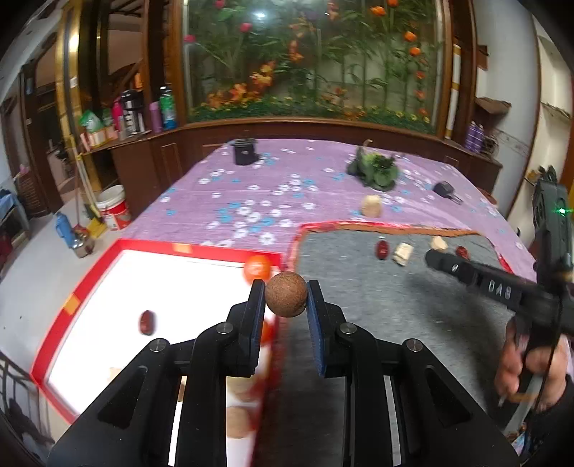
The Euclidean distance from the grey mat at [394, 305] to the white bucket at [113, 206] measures 79 inches.
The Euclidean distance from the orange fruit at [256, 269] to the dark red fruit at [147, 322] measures 5 inches.
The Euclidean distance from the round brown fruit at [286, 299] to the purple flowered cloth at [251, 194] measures 14 inches.
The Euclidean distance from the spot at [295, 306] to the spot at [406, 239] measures 11 inches.
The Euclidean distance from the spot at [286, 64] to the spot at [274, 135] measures 19 inches.
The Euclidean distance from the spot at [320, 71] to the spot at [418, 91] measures 28 inches.
